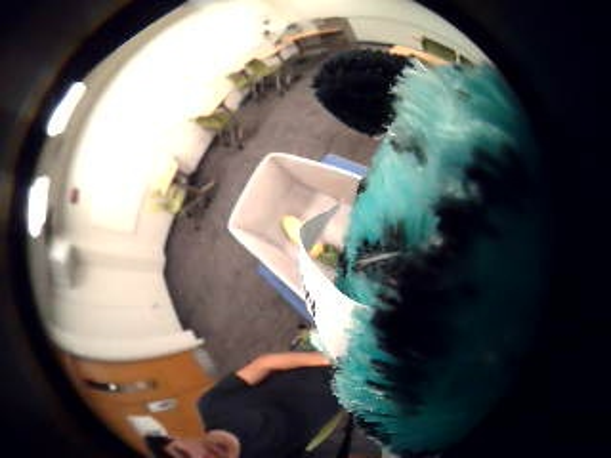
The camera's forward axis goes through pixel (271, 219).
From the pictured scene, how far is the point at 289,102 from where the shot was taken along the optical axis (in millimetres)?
2054

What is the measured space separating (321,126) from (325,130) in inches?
3.96

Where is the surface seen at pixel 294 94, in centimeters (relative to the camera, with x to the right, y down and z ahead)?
(40.5, -216.4, 204.6)

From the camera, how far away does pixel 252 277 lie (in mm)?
1514

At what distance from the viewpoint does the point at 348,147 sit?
1.263 metres

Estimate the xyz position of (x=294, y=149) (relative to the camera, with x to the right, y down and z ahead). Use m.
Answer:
(0.282, -0.837, 1.667)

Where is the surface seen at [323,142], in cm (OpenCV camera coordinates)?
(57.0, -84.8, 145.6)

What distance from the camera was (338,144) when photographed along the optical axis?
52.76 inches

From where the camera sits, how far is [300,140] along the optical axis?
1.658 meters

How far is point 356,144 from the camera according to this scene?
1221mm

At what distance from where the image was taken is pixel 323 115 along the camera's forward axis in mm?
1564

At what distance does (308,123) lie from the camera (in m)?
1.675

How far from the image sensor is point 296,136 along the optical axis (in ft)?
5.610
